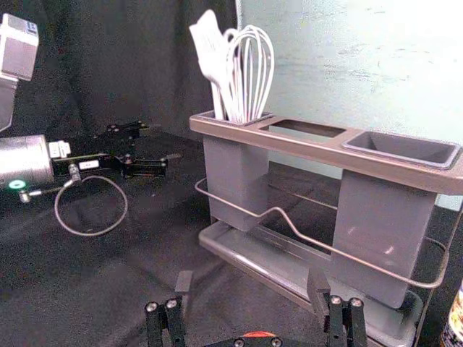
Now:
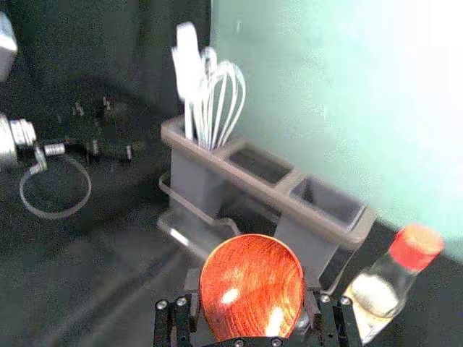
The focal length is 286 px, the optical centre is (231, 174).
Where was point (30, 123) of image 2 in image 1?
[67, 143]
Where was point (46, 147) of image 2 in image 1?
[81, 163]
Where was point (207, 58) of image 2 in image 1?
[231, 35]
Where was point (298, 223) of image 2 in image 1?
[367, 183]
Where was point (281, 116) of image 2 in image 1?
hidden
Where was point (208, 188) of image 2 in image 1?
[248, 177]
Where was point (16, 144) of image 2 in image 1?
[51, 159]
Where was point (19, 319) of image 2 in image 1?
out of view
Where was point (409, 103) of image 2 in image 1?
out of view
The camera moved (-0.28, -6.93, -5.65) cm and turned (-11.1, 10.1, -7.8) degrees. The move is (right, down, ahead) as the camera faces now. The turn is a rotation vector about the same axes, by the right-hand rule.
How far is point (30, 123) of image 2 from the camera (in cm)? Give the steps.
Match in image 1: (67, 143)
Lens distortion: small
Corrected for the turn = (67, 143) rotated by (11.1, -10.1, 7.8) degrees = (-9, 46)
Shift in y = 46 - 123 = -77 px
Pixels from centre = 46 - 174 = -128 px
Depth = (focal length * move down - pixels from centre * move ahead) / shift = (286 * (-6.93) - (-128) * (-5.65)) / (-77) = (-1981.98 - 723.2) / (-77) = -2705.18 / (-77) = 35.1 cm
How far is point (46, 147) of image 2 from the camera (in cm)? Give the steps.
Match in image 1: (81, 163)
Lens distortion: small
Corrected for the turn = (81, 163) rotated by (11.1, -10.1, 7.8) degrees = (10, 74)
Shift in y = 74 - 147 = -73 px
Pixels from centre = 74 - 174 = -100 px
Depth = (focal length * move down - pixels from centre * move ahead) / shift = (286 * (-6.93) - (-100) * (-5.65)) / (-73) = (-1981.98 - 565) / (-73) = -2546.98 / (-73) = 34.9 cm
